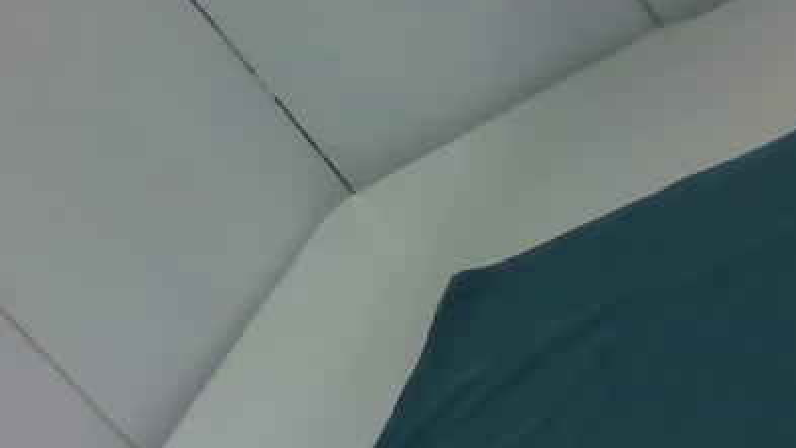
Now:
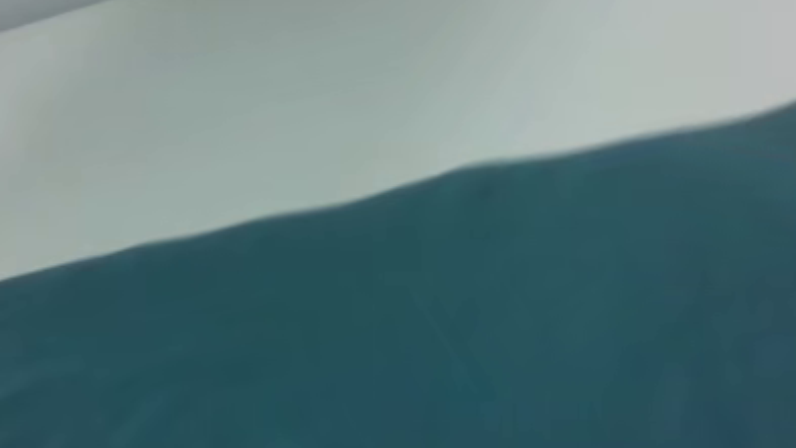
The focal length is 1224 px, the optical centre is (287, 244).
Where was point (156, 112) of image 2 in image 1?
[565, 209]
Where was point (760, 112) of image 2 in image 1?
out of view
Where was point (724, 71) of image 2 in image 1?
out of view
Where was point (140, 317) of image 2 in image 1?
[608, 399]
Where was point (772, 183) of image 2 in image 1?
out of view
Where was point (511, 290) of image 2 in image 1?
out of view
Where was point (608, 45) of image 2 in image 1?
out of view
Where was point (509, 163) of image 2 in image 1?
out of view
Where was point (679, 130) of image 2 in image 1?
out of view
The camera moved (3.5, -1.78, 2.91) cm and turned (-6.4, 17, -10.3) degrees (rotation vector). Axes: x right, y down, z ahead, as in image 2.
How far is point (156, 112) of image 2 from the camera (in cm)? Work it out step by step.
Same point in image 1: (565, 209)
Lens distortion: small
Corrected for the turn = (565, 209) rotated by (6.4, -17, 10.3) degrees = (213, 91)
Disparity in x = 213 - 156 = 57 px
Pixels from centre = 213 - 287 = -74 px
Depth = (focal length · move right - pixels from centre · move ahead) / disparity = (1224 · 3.5 - (-74) · 2.91) / 57 = (4284 - (-215.34)) / 57 = 4499.34 / 57 = 78.9 cm
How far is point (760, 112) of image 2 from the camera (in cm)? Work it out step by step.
Same point in image 1: out of view, so can't triangulate
Depth by eye ≈ 50.8 cm
